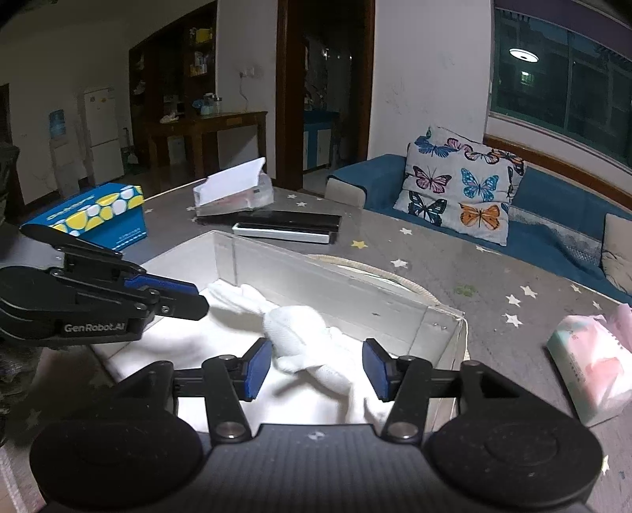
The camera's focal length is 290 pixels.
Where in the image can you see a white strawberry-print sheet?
No white strawberry-print sheet visible.
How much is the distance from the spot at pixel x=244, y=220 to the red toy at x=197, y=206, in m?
Not in view.
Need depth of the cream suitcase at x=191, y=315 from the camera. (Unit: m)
Not in the image.
